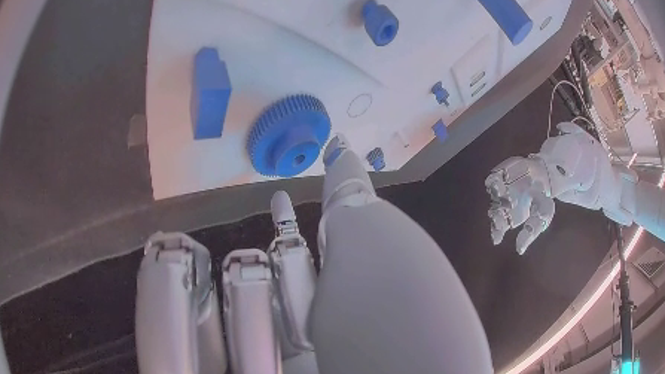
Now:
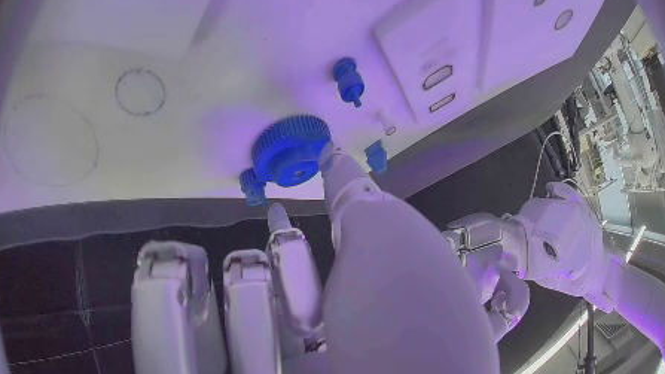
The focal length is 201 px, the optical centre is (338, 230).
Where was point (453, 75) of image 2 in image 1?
[485, 73]
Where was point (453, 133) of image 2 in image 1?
[484, 101]
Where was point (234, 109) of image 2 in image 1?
[390, 111]
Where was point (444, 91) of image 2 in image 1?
[481, 82]
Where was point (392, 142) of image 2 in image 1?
[448, 117]
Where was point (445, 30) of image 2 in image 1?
[483, 57]
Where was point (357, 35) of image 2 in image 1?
[447, 69]
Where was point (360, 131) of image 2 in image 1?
[434, 114]
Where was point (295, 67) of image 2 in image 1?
[420, 88]
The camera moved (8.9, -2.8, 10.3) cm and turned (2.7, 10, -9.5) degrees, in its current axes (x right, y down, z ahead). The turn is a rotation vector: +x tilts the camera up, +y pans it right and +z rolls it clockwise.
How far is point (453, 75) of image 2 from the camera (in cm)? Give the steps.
In image 1: (485, 73)
Lens distortion: too large to triangulate
Depth ≈ 11.5 cm
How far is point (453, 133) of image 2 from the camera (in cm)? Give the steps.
In image 1: (484, 101)
Lens distortion: too large to triangulate
Depth ≈ 24.3 cm
